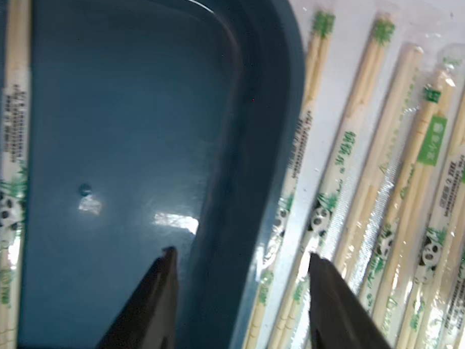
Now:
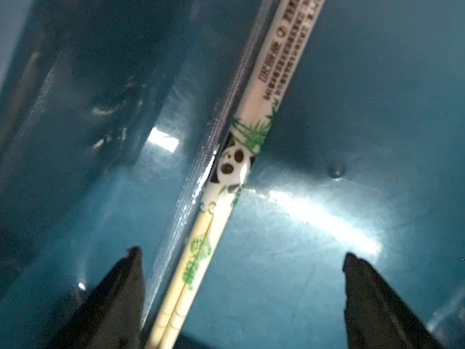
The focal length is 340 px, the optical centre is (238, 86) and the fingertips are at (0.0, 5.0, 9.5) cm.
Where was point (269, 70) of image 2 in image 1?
[8, 143]
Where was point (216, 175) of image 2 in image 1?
out of view
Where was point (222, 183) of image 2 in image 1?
[5, 225]
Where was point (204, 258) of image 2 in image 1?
[12, 281]
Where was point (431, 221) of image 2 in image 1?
[157, 208]
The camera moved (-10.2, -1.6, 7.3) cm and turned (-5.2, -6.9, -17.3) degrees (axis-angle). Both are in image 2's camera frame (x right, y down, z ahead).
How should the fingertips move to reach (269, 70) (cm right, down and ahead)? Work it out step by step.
Same point in image 1: (8, 143)
Lens distortion: small
Without the rotation = (8, 143) rotated by (5.2, 6.9, 17.3) degrees = (62, 49)
Disparity in x = 62 − 269 = -207 px
Pixels from centre = 62 − 238 = -176 px
Depth = (focal length × move right − pixels from centre × move ahead) ÷ disparity = (340 × (-10.2) − (-176) × 7.3) ÷ (-207) = (-3468 − (-1284.8)) ÷ (-207) = -2183.2 ÷ (-207) = 10.5 cm
Right of the camera = (x − centre x) × depth ÷ focal length = (269 − 238) × 10.5 ÷ 340 = 1.0 cm
Down from the camera = (y − centre y) × depth ÷ focal length = (70 − 86) × 10.5 ÷ 340 = -0.5 cm
Offset = (right, down, depth) − fingertips = (1.0, -0.5, 10.5) − (0.0, 5.0, 9.5) = (1.0, -5.5, 1.0) cm
Between the fingers? no
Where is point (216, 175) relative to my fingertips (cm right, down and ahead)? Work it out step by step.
Same point in image 1: out of view, so can't triangulate
Depth ≈ 11.3 cm
Right of the camera ≈ -0.7 cm
Down from the camera ≈ 2.8 cm
Offset = (right, down, depth) − fingertips = (-0.7, 2.8, 11.3) − (0.0, 5.0, 9.5) = (-0.7, -2.2, 1.8) cm
Between the fingers? no
